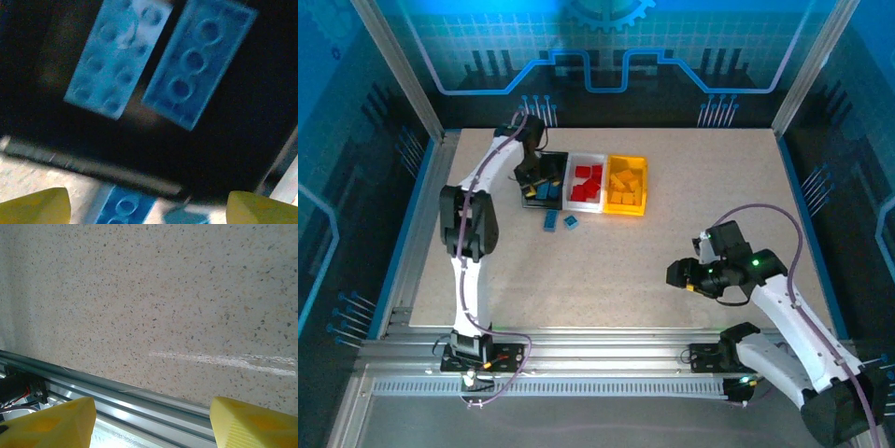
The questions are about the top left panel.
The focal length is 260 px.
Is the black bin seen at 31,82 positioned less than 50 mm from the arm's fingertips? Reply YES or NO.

NO

